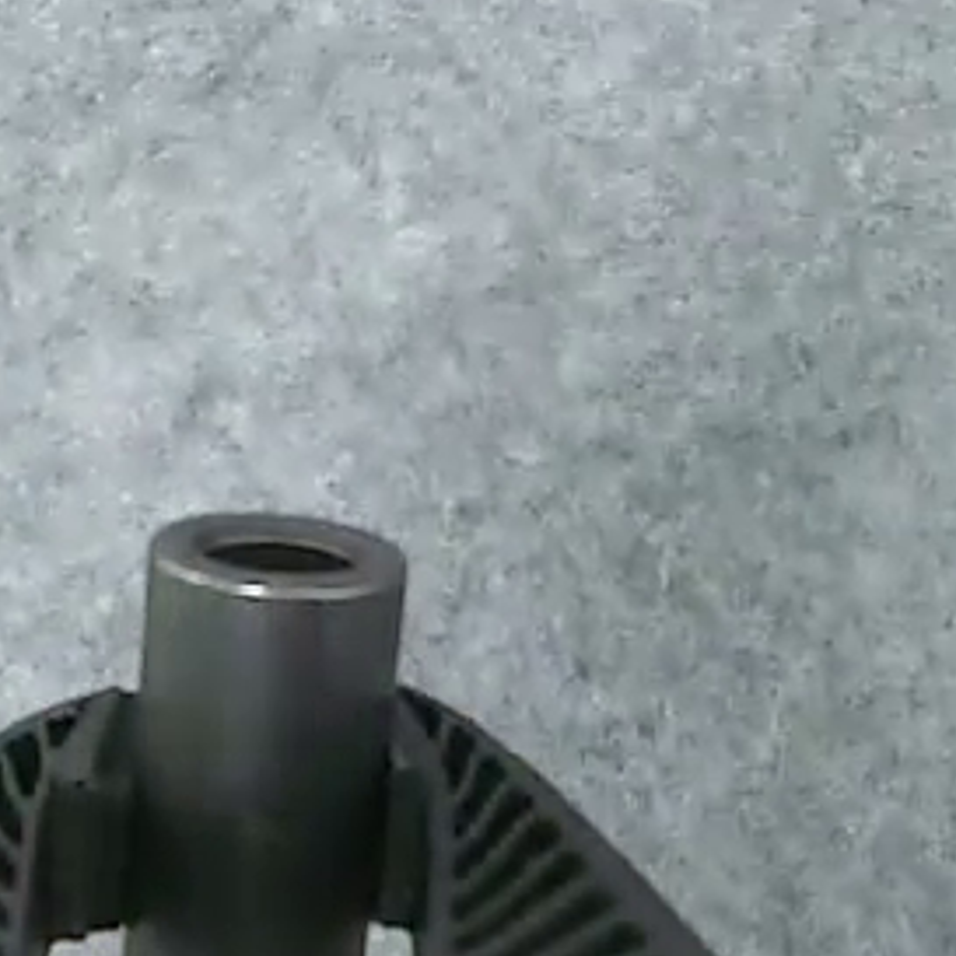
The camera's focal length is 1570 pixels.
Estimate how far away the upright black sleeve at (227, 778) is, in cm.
12.2
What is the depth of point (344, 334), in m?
0.279
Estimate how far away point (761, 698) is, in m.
0.242
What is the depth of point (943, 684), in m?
0.238
